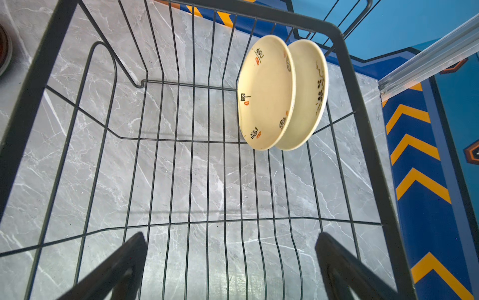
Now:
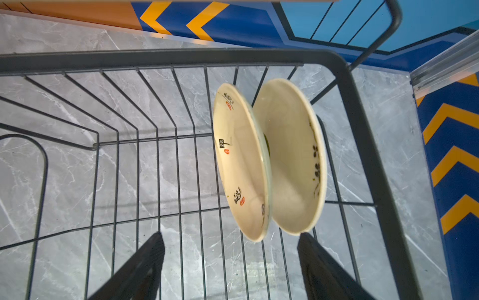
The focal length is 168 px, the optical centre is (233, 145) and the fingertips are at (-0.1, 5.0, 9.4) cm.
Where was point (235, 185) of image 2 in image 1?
[252, 127]
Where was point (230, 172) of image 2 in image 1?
[249, 117]
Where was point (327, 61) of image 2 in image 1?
[329, 31]
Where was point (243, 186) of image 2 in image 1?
[260, 124]
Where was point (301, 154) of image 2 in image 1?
[308, 89]
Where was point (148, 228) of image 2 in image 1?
[178, 153]
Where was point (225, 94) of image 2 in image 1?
[258, 50]
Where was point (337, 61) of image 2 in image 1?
[335, 32]
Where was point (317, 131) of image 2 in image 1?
[325, 69]
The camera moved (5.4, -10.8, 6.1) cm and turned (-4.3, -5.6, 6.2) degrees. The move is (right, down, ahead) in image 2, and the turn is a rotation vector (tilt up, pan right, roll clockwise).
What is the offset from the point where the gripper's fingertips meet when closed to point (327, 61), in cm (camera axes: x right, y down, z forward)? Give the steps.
In image 1: (329, 31)
Lens distortion: small, but non-square pixels can throw off triangulation
Depth ≈ 14.0 cm
Right of the camera ≈ 7.8 cm
Down from the camera ≈ -6.6 cm
Offset = (right, down, depth) - fingertips = (7.8, -6.6, 14.0) - (-0.1, 5.0, 9.4) = (7.9, -11.6, 4.6) cm
Between the fingers? no
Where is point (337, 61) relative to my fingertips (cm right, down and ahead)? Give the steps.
In image 1: (335, 32)
Lens distortion: small, but non-square pixels can throw off triangulation
Depth ≈ 13.8 cm
Right of the camera ≈ 8.5 cm
Down from the camera ≈ -6.4 cm
Offset = (right, down, depth) - fingertips = (8.5, -6.4, 13.8) - (-0.1, 5.0, 9.4) = (8.6, -11.4, 4.4) cm
Between the fingers? no
